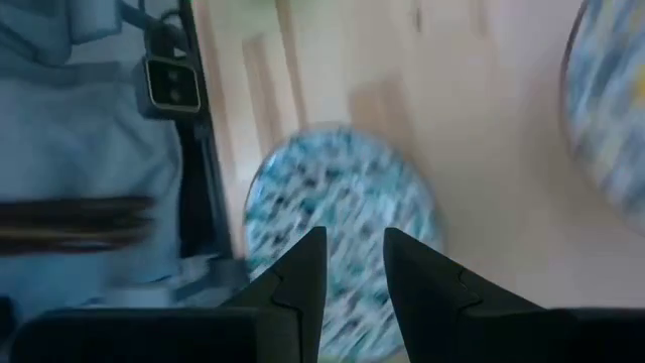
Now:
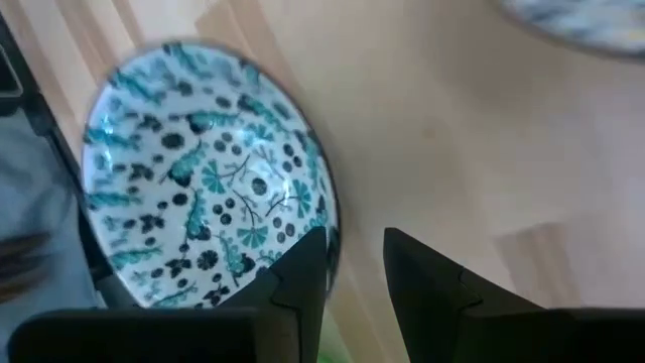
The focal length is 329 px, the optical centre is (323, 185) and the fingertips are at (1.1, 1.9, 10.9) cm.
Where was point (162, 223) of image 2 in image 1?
[287, 240]
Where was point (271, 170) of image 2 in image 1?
[379, 218]
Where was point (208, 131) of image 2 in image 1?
[337, 182]
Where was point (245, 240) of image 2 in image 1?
[346, 267]
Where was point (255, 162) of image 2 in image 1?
[368, 210]
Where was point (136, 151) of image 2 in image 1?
[283, 188]
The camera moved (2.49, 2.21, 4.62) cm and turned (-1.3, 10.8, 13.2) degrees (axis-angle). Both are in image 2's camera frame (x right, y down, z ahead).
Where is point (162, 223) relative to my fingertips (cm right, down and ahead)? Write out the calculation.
In image 1: (287, 240)
Lens distortion: small
With the camera's turn undone = (287, 240) rotated by (1.3, -10.8, -13.2) degrees = (236, 248)
Disparity in x = 236 - 162 = 74 px
Pixels from centre = 236 - 323 = -87 px
Depth = (focal length × move right - pixels from centre × move ahead) / disparity = (329 × 2.49 - (-87) × 4.62) / 74 = (819.21 - (-401.94)) / 74 = 1221.15 / 74 = 16.5 cm
Right of the camera = (x - centre x) × depth / focal length = (162 - 323) × 16.5 / 329 = -8.1 cm
Down from the camera = (y - centre y) × depth / focal length = (223 - 185) × 16.5 / 329 = 1.9 cm
Offset = (right, down, depth) - fingertips = (-8.1, 1.9, 16.5) - (1.1, 1.9, 10.9) = (-9.2, 0.0, 5.6) cm
Between the fingers? no
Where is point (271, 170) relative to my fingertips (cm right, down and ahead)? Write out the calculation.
In image 1: (379, 218)
Lens distortion: small
With the camera's turn undone = (379, 218) rotated by (1.3, -10.8, -13.2) degrees = (322, 204)
Disparity in x = 322 - 271 = 51 px
Pixels from centre = 322 - 323 = -1 px
Depth = (focal length × move right - pixels from centre × move ahead) / disparity = (329 × 2.49 - (-1) × 4.62) / 51 = (819.21 - (-4.62)) / 51 = 823.83 / 51 = 16.2 cm
Right of the camera = (x - centre x) × depth / focal length = (271 - 323) × 16.2 / 329 = -2.6 cm
Down from the camera = (y - centre y) × depth / focal length = (170 - 185) × 16.2 / 329 = -0.7 cm
Offset = (right, down, depth) - fingertips = (-2.6, -0.7, 16.2) - (1.1, 1.9, 10.9) = (-3.7, -2.6, 5.3) cm
Between the fingers? no
